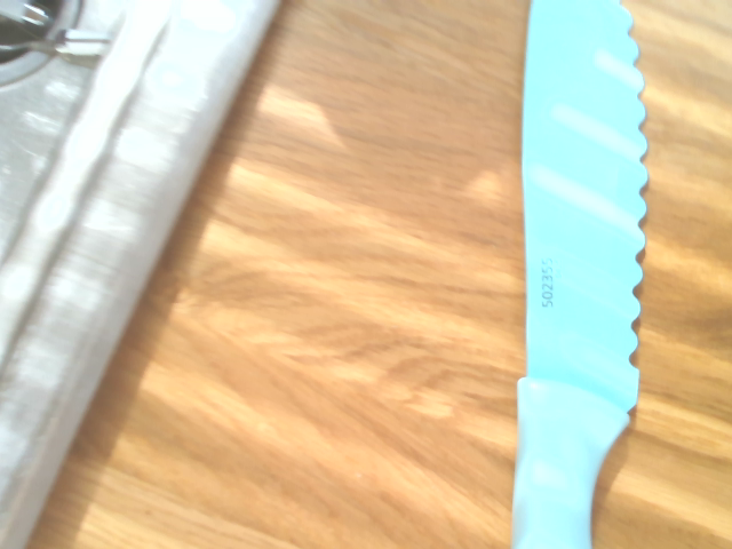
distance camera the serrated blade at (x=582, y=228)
21.3cm

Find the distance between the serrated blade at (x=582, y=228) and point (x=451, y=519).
9.8cm

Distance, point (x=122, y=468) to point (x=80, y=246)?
6.9cm

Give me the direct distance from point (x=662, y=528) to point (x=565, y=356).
6.0cm

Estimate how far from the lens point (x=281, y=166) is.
21.8cm

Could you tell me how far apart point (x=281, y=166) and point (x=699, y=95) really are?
13.2cm

